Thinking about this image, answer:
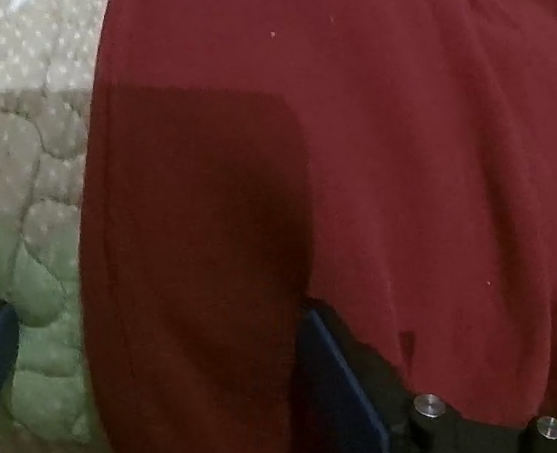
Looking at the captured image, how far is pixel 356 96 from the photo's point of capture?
15.5 centimetres

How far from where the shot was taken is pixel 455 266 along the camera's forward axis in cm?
15.2

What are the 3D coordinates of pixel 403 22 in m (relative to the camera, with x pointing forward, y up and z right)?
(0.184, 0.086, 0.059)

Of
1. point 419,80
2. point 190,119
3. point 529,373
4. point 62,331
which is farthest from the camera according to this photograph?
point 419,80

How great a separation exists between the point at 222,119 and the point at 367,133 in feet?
0.172

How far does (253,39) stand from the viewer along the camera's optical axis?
0.143 meters

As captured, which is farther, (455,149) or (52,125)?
(455,149)

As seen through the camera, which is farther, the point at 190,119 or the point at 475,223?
the point at 475,223

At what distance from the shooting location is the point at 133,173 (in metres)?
0.112

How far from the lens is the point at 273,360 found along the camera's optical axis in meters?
0.115

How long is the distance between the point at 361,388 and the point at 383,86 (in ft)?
0.376

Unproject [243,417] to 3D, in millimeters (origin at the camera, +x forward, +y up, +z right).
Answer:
(109, -48, -7)

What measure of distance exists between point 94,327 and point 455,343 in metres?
0.113

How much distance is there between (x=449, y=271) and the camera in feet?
0.494

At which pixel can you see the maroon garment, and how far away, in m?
[351, 98], 0.154 m

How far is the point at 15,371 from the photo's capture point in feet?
0.308

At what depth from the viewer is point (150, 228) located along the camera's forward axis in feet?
0.362

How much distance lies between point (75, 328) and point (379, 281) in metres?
0.087
